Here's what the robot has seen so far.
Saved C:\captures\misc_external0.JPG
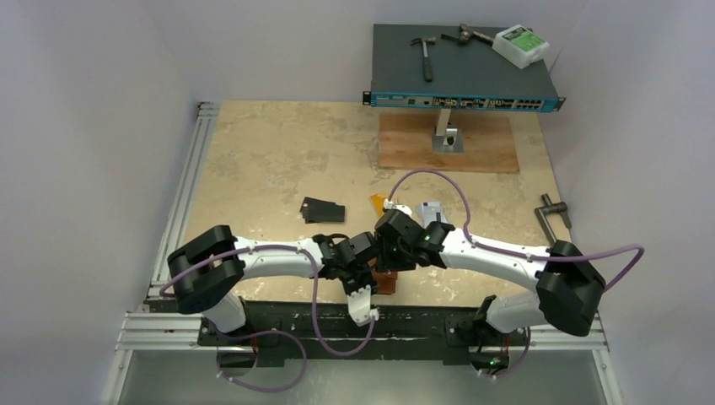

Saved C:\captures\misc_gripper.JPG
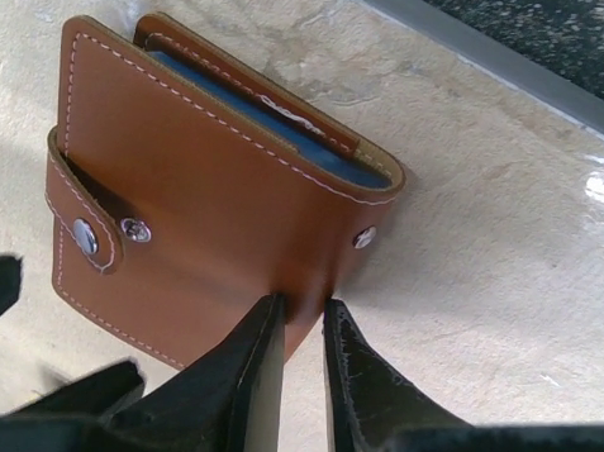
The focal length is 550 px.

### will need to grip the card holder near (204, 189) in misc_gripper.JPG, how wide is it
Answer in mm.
approximately 78 mm

